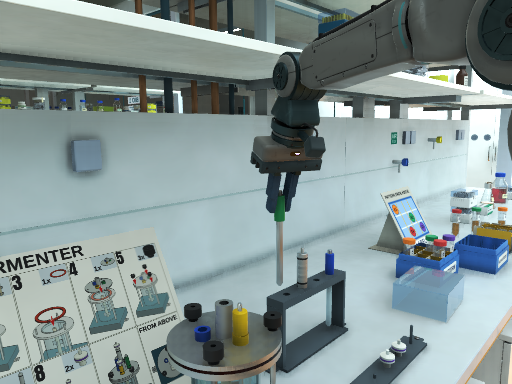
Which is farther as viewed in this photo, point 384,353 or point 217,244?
point 217,244

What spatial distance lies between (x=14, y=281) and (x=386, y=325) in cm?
75.5

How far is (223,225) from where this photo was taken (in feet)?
4.252

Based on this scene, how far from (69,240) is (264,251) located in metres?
0.690

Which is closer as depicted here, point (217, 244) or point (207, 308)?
point (207, 308)

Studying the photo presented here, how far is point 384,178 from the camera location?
82.73 inches

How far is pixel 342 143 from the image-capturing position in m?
1.771

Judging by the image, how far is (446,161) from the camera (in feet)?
9.069

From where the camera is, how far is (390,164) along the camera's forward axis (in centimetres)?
213.7

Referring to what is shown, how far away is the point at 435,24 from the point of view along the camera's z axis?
1.265 feet

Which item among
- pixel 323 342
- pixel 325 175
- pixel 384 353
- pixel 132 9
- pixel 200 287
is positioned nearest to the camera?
pixel 384 353

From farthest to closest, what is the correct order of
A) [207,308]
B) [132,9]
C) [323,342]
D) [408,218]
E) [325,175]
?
1. [132,9]
2. [325,175]
3. [408,218]
4. [207,308]
5. [323,342]

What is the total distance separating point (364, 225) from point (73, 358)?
59.83 inches

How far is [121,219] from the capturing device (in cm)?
103.3

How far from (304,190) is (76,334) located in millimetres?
1094

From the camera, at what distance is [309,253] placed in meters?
1.502

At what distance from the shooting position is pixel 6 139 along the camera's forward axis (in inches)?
32.63

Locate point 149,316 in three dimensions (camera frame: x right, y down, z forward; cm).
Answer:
(-18.2, 21.2, 71.2)

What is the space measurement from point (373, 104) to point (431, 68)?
153.3 cm

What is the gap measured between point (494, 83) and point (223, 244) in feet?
3.428

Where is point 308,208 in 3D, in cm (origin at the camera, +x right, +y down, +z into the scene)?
(20.5, 6.4, 163.0)

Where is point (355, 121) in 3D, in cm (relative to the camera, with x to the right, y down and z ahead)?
(43.7, -31.0, 183.4)

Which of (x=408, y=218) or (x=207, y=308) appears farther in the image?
(x=408, y=218)
